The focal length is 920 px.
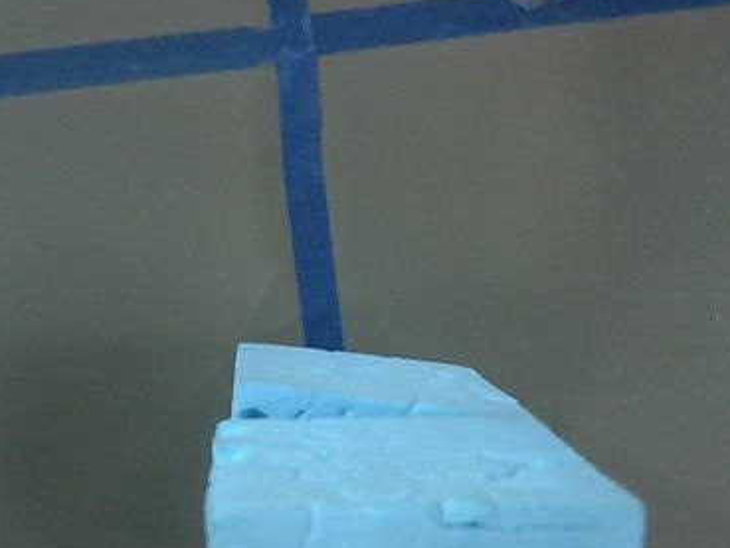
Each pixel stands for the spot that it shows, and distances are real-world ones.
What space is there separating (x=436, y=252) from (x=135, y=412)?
0.088m

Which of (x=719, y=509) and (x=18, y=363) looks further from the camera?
(x=719, y=509)

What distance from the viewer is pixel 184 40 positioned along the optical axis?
0.227 m

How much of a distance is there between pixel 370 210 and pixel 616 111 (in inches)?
2.62

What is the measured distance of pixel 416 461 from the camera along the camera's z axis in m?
0.144

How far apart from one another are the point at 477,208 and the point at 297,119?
5.1cm

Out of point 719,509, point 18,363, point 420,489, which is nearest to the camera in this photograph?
point 420,489

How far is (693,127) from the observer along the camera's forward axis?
0.795ft

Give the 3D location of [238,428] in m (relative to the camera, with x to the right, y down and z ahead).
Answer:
(-0.022, 0.027, 0.160)

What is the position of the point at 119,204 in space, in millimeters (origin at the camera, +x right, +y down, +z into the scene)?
(-61, -17, 229)

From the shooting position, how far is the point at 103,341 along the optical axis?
0.756 feet

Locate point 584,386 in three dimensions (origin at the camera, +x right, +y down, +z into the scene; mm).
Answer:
(58, 30, 244)

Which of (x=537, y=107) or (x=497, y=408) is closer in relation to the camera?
(x=497, y=408)

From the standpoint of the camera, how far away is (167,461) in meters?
0.234

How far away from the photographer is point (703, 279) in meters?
0.246

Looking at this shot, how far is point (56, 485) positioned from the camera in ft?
0.760

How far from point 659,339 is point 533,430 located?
9.3 centimetres

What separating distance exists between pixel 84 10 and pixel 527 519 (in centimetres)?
16.5

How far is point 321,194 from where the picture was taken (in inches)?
9.20

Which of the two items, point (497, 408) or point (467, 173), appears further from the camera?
point (467, 173)

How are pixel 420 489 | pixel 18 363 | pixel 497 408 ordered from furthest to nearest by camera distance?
pixel 18 363
pixel 497 408
pixel 420 489

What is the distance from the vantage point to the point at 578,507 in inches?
5.05

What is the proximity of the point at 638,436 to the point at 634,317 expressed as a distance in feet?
0.105
